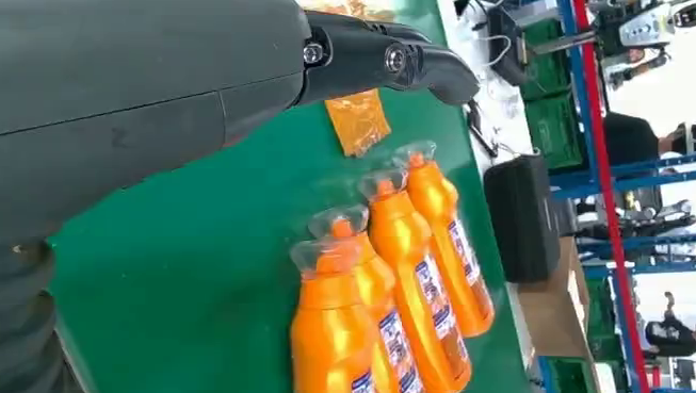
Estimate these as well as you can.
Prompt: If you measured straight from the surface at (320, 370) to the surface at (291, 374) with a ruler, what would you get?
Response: 4.5 cm

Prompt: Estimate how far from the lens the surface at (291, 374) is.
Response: 38.6 cm

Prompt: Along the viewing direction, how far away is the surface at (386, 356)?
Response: 40.2 cm

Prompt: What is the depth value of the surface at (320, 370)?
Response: 35.4 cm

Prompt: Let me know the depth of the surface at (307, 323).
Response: 36.6 cm

